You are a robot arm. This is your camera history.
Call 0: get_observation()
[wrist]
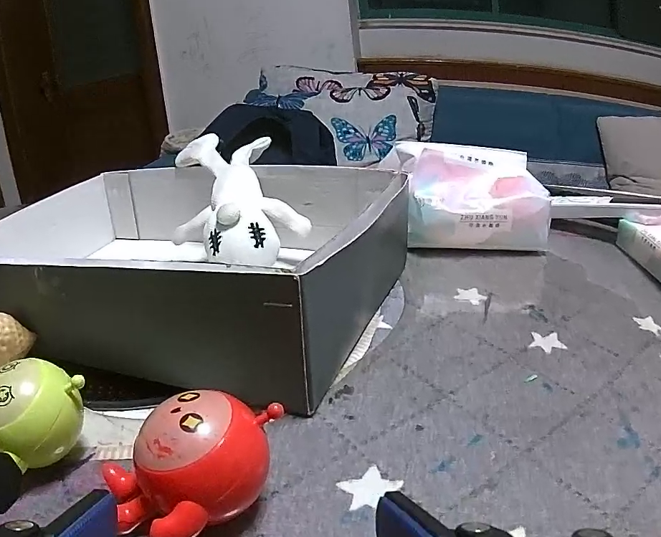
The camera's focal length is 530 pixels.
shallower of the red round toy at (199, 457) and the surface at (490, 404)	the red round toy at (199, 457)
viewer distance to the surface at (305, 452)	8.6 inches
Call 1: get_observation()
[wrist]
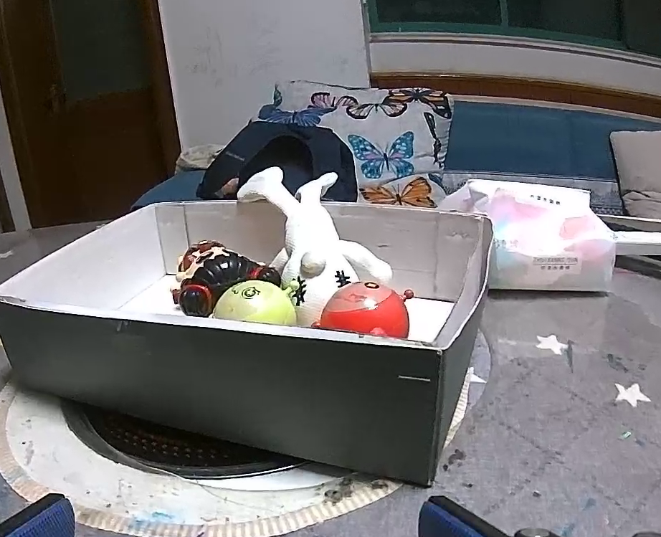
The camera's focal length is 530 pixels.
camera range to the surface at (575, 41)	92.4 inches
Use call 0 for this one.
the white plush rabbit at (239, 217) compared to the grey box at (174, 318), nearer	the grey box
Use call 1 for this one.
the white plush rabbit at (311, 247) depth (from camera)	13.8 inches
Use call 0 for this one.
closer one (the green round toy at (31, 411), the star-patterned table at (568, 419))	the green round toy
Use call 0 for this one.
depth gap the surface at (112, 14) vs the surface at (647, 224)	69.5 inches
